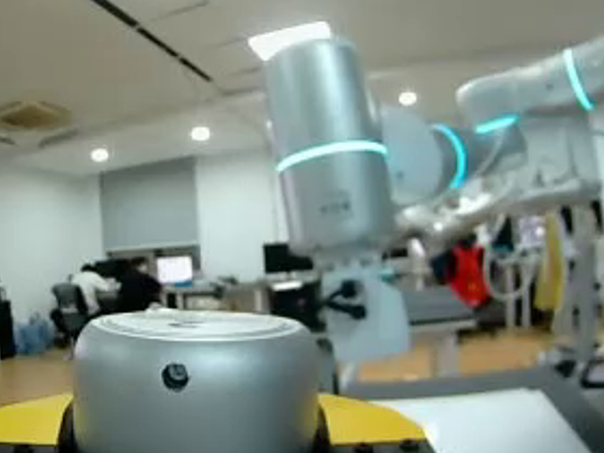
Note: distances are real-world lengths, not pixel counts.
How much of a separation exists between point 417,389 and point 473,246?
3840 millimetres

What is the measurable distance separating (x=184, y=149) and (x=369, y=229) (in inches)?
200.59

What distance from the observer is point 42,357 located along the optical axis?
4.40 m

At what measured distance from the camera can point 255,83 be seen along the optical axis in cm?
404.1

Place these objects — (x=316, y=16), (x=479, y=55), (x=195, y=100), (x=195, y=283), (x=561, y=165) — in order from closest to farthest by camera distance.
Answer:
(x=561, y=165) < (x=316, y=16) < (x=479, y=55) < (x=195, y=100) < (x=195, y=283)

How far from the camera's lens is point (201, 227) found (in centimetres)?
518.7

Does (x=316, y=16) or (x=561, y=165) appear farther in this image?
(x=316, y=16)

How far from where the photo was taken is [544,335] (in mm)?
3832

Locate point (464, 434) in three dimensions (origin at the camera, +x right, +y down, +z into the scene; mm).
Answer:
(238, 285, 563)

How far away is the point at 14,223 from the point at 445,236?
483.3cm

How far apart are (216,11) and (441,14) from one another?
5.435ft

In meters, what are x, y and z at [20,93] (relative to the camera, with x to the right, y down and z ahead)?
(-2.394, -1.158, 3.290)

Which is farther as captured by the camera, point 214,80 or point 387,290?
point 214,80

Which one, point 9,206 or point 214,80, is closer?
point 214,80

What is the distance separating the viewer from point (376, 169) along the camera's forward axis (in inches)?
15.05

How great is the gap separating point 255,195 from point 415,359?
103.47 inches

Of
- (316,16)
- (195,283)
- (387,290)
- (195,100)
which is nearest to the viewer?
(387,290)

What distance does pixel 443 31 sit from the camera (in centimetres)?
334.2

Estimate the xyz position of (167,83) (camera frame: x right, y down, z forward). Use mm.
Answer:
(-1147, -1259, 3729)

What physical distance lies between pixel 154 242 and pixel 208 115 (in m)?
1.75

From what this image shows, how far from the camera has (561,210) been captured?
2.01 m

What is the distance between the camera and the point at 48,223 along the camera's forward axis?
4975 millimetres

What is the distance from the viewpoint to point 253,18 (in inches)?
113.75
